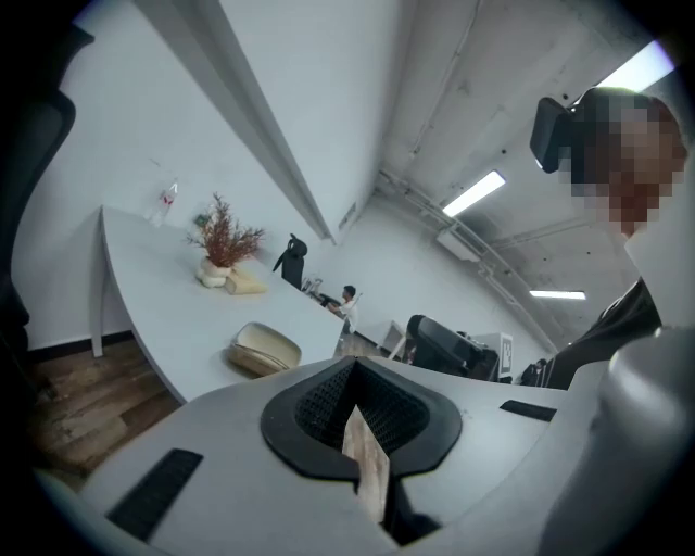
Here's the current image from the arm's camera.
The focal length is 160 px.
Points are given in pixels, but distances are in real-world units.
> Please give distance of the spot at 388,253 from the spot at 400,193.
approx 1.36 meters
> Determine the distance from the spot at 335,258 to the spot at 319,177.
~2.47 meters
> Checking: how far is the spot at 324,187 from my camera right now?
Roughly 1.54 meters from the viewpoint.
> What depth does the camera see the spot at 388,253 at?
3.75 meters or so.
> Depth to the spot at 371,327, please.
That's 3.72 meters.
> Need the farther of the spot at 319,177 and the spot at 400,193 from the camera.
Probably the spot at 400,193.
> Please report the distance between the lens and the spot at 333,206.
Close to 2.11 meters.
